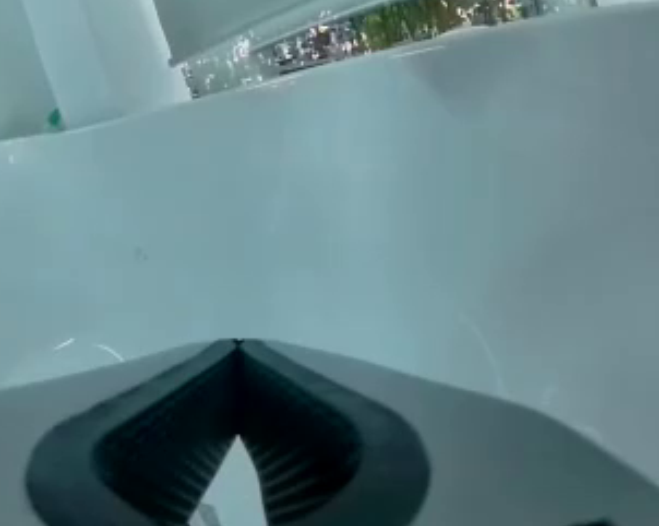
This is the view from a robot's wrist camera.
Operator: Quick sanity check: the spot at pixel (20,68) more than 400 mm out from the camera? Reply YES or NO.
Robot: YES
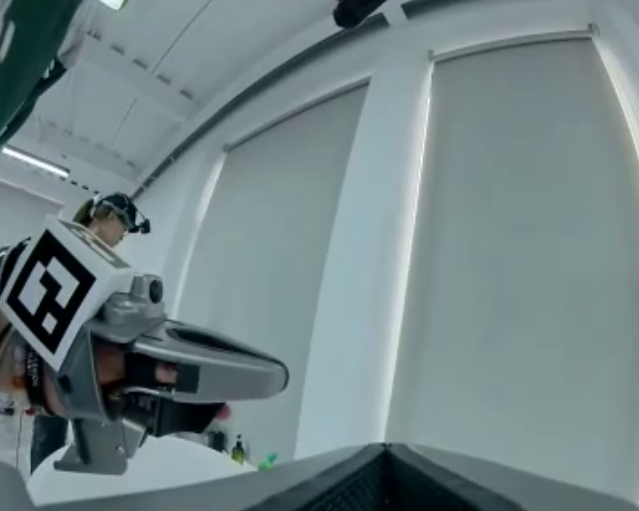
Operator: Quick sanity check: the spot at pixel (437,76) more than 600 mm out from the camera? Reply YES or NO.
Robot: YES
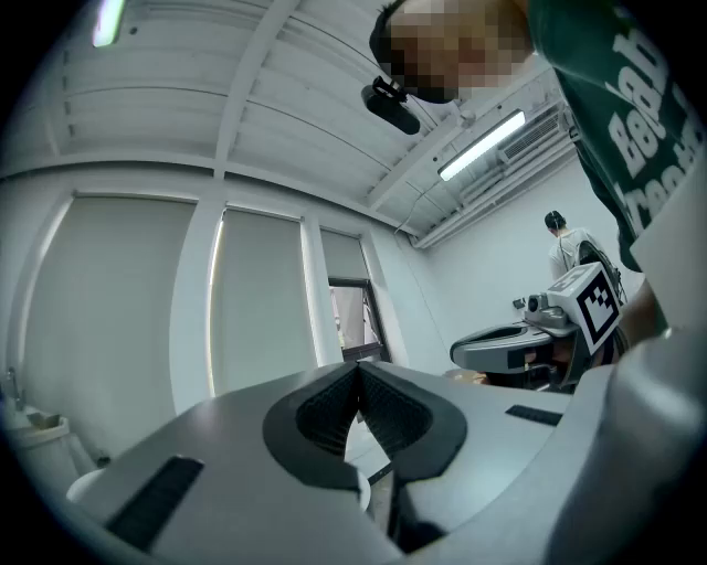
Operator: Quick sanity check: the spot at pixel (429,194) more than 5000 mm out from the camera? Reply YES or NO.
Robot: NO
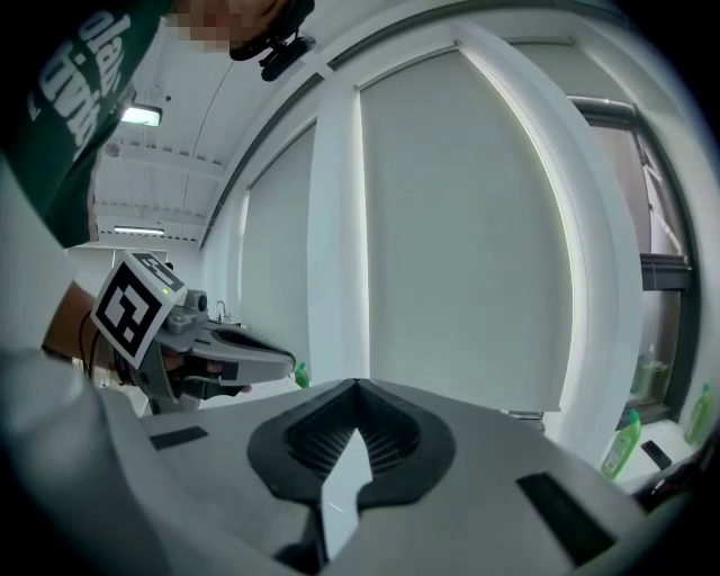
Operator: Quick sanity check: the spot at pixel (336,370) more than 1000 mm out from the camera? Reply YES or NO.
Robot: NO
